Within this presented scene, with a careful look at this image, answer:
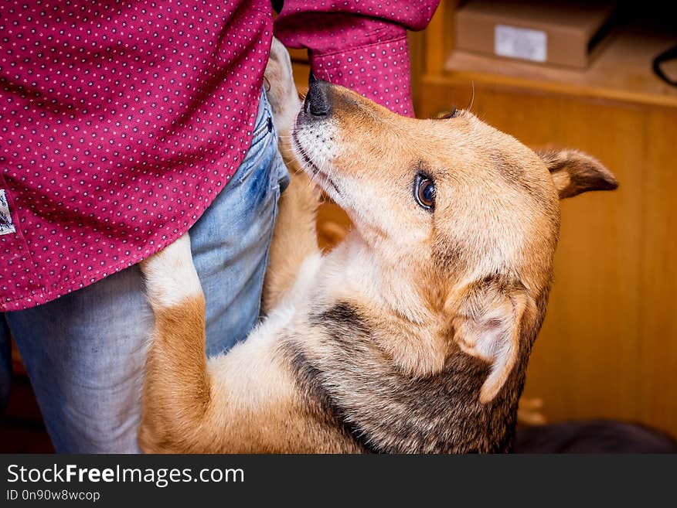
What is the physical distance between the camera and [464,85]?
2844 millimetres

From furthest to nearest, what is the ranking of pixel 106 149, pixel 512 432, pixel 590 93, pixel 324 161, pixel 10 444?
pixel 10 444 → pixel 590 93 → pixel 512 432 → pixel 324 161 → pixel 106 149

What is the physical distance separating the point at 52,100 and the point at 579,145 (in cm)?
209

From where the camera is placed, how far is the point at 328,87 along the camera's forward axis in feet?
5.32

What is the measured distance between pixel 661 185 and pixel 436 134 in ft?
4.45

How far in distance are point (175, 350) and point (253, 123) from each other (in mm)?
511

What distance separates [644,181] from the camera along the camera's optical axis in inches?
110

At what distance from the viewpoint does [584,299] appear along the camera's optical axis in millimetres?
3045

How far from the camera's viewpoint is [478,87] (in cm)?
285

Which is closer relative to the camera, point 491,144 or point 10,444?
point 491,144

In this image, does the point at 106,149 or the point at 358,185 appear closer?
the point at 106,149

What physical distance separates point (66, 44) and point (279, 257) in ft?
3.00

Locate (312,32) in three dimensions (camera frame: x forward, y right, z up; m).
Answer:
(1.57, -0.05, 0.44)

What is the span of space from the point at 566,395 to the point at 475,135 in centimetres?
187

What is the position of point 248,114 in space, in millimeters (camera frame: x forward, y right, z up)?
(1457, -168, 260)

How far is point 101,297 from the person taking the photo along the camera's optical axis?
1.46 meters

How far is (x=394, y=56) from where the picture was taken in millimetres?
1611

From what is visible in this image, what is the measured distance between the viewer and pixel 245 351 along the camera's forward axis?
5.90 ft

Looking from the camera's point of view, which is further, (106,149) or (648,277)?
(648,277)

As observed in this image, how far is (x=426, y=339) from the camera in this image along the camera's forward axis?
70.3 inches

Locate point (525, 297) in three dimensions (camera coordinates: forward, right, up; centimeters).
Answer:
(167, 40, -9)

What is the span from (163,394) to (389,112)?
79cm

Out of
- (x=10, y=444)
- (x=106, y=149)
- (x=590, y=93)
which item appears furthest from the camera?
(x=10, y=444)
